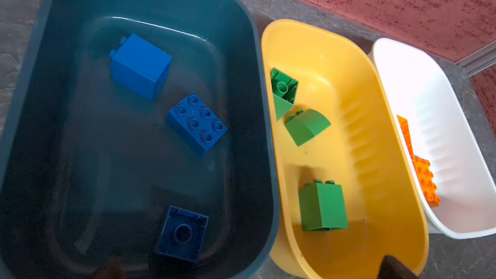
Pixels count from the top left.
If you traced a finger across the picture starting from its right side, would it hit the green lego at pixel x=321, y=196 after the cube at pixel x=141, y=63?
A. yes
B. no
B
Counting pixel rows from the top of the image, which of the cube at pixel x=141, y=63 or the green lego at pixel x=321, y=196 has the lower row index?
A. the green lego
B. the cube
B
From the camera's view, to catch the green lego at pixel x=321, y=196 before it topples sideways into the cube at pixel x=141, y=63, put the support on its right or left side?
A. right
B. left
B
